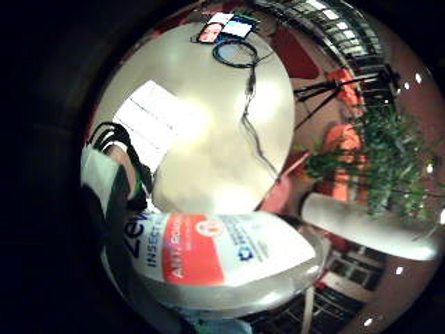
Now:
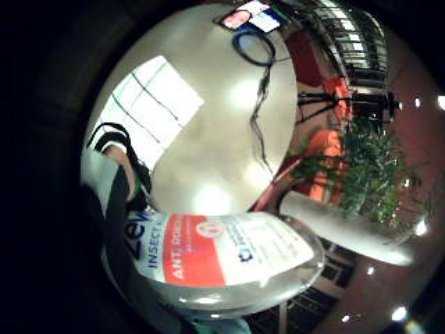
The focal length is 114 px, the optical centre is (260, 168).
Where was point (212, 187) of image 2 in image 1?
[211, 187]
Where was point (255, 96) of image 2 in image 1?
[243, 96]
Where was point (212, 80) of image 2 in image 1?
[200, 90]
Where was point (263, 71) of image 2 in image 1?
[247, 72]
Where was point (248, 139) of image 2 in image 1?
[242, 137]
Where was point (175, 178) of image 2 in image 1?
[177, 181]
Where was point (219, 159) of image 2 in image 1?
[215, 159]
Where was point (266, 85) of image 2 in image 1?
[252, 84]
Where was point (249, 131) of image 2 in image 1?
[242, 129]
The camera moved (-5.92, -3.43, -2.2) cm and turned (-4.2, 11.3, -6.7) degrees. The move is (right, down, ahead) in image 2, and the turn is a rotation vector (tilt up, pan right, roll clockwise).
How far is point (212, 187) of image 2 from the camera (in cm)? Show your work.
In image 1: (211, 187)
Lens distortion: too large to triangulate
Estimated depth ~ 26.3 cm
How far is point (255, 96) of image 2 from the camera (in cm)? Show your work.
In image 1: (243, 96)
Lens distortion: too large to triangulate
Estimated depth ~ 27.3 cm
